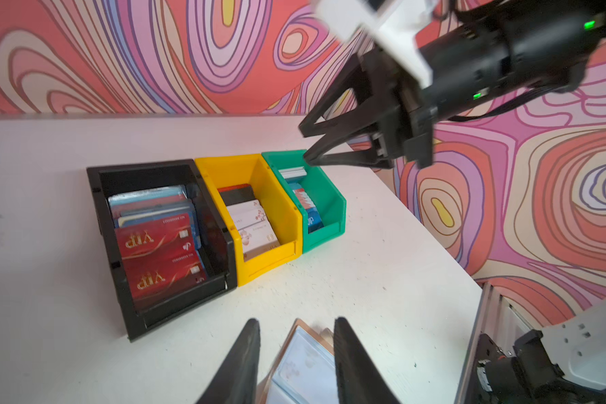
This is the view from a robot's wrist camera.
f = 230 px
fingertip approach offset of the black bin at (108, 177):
0.203 m.
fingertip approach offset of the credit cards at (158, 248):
0.184 m.
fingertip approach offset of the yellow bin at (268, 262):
0.201 m.
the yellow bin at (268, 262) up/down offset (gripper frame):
0.138 m down.
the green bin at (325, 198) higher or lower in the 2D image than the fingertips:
Higher.
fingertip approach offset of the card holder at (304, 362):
0.119 m.
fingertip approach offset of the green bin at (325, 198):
0.367 m.
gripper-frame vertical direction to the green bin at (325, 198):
Down.
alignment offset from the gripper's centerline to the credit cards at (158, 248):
0.183 m to the left, then 0.101 m down.
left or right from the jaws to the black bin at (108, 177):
Left.
